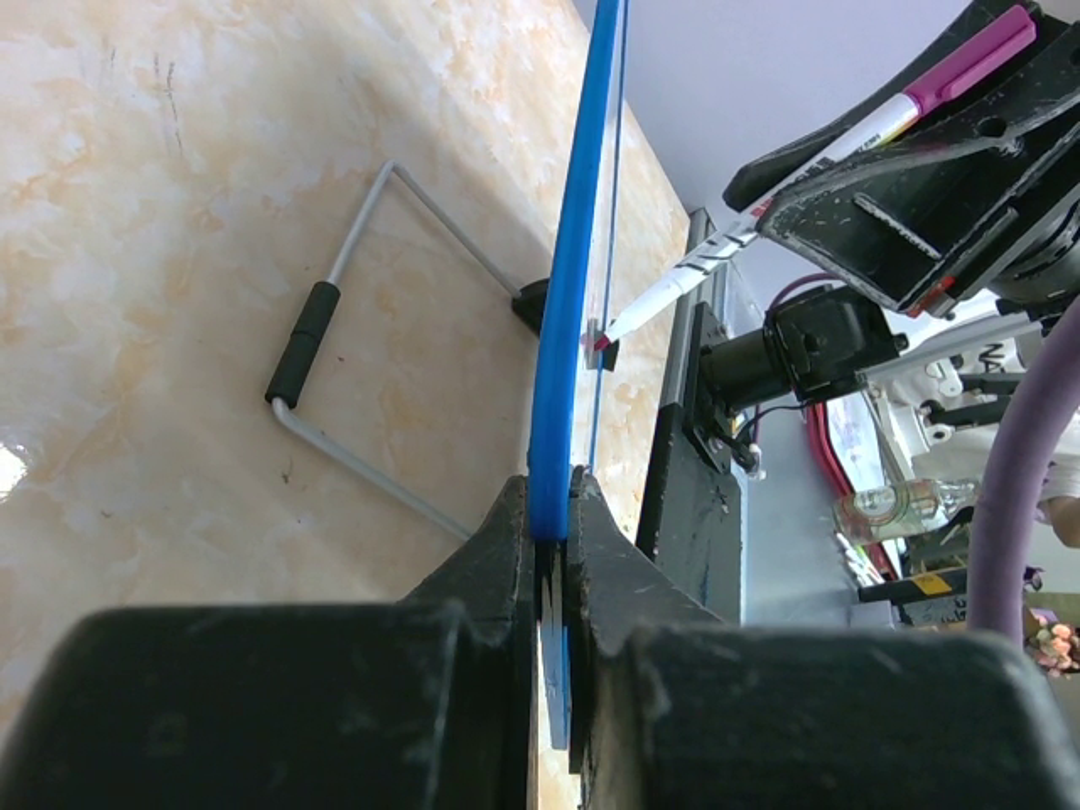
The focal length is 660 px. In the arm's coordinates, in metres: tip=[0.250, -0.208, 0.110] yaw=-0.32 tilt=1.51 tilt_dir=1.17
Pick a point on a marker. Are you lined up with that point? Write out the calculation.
Marker: pixel (1009, 32)
Where the gripper would land if it went straight down: (293, 583)
Error right in the image ≈ 0.065 m
Error up in the image ≈ 0.144 m
Image right, in the arm's axes = (cos(yaw), sin(yaw)) = (cos(-0.32), sin(-0.32)) = (0.949, -0.315)
Image up, in the arm's axes = (-sin(yaw), cos(yaw)) = (0.315, 0.949)
Move = error right × image right + error up × image up = 0.065 × (0.949, -0.315) + 0.144 × (0.315, 0.949) = (0.107, 0.116) m
Target = tip + move = (0.250, -0.208) + (0.107, 0.116) = (0.357, -0.092) m
Distance to move = √(0.107² + 0.116²) = 0.158 m
Lined up (within 0.02 m)? 0.158 ≥ 0.02, so no
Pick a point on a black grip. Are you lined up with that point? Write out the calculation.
Black grip: pixel (287, 383)
Where the gripper would land if it went straight down: (293, 583)
Error right in the image ≈ -0.022 m
Error up in the image ≈ 0.061 m
Image right, in the arm's axes = (cos(yaw), sin(yaw)) = (cos(-0.32), sin(-0.32)) = (0.949, -0.315)
Image up, in the arm's axes = (-sin(yaw), cos(yaw)) = (0.315, 0.949)
Move = error right × image right + error up × image up = -0.022 × (0.949, -0.315) + 0.061 × (0.315, 0.949) = (-0.002, 0.065) m
Target = tip + move = (0.250, -0.208) + (-0.002, 0.065) = (0.248, -0.143) m
Distance to move = √((-0.002)² + 0.065²) = 0.065 m
Lined up (within 0.02 m)? 0.065 ≥ 0.02, so no
